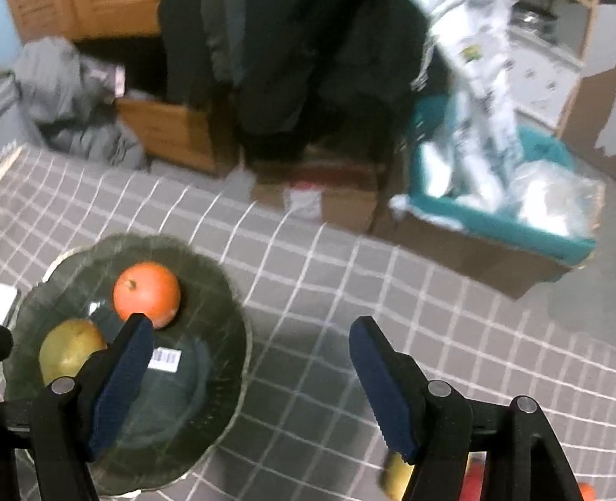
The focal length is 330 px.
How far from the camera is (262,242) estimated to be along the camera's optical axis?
1.085ft

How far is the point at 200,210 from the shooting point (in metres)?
0.349

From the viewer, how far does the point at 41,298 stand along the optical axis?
0.823ft

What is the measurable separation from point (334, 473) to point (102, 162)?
34.06 inches

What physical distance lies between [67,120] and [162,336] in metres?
0.705

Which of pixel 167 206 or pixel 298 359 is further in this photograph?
pixel 167 206

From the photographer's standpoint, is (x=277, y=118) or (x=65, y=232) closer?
(x=65, y=232)

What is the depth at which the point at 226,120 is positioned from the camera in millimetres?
775

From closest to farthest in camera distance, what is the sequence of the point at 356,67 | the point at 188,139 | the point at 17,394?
the point at 17,394 < the point at 356,67 < the point at 188,139

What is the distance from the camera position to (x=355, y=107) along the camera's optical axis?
551 mm

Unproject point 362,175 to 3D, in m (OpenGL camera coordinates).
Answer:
(0.123, 0.163, -0.720)

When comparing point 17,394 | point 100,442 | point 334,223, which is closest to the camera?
point 100,442

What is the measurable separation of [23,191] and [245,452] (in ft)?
1.547

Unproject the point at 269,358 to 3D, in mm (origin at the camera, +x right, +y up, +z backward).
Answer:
(-30, -91, -269)

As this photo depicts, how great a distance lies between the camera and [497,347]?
28.9cm

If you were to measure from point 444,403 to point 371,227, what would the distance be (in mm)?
647

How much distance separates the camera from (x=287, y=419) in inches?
9.19

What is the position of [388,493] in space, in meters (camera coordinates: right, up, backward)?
(0.069, -0.178, -0.193)

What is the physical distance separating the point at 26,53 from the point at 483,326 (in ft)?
3.423

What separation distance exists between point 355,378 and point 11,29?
52.39 inches

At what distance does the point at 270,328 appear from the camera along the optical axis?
0.288 metres

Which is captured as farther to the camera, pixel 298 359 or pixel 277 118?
pixel 277 118

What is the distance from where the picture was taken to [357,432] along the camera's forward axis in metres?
0.237
